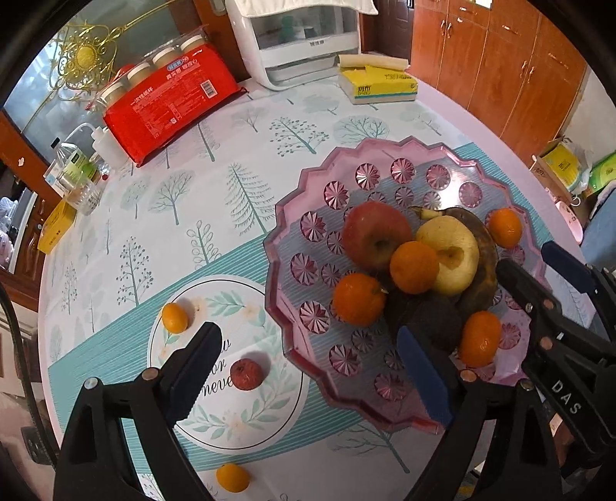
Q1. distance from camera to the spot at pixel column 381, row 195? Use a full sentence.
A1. The photo places the spot at pixel column 381, row 195 at a depth of 24.3 cm.

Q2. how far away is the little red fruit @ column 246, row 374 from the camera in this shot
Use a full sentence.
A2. The camera is separated from the little red fruit @ column 246, row 374 by 19.1 cm.

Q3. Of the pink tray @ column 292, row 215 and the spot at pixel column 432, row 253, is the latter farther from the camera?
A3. no

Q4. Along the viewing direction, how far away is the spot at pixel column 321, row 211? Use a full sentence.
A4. The distance between the lens and the spot at pixel column 321, row 211 is 22.5 cm.

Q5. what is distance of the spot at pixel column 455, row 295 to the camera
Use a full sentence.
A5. The distance from the camera to the spot at pixel column 455, row 295 is 18.1 cm.

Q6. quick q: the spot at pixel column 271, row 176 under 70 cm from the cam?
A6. yes

